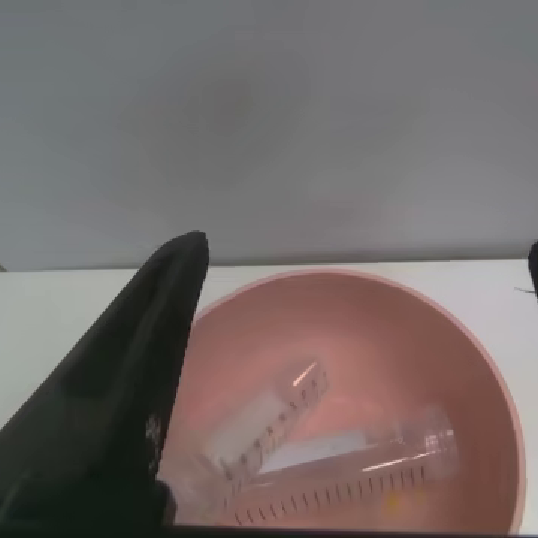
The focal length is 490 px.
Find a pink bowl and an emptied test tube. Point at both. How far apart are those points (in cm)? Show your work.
Pink bowl: at (405, 357), depth ~ 23.9 cm
Emptied test tube: at (332, 471), depth ~ 23.6 cm
Difference across the image ~ 6.6 cm
Depth difference = 23.9 - 23.6 = 0.3 cm
Total distance = sqrt(difference across the image**2 + depth difference**2) = sqrt(6.6**2 + 0.3**2) = 6.6 cm
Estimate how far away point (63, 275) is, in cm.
32.1
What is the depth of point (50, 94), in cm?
21.8
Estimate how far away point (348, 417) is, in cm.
24.9
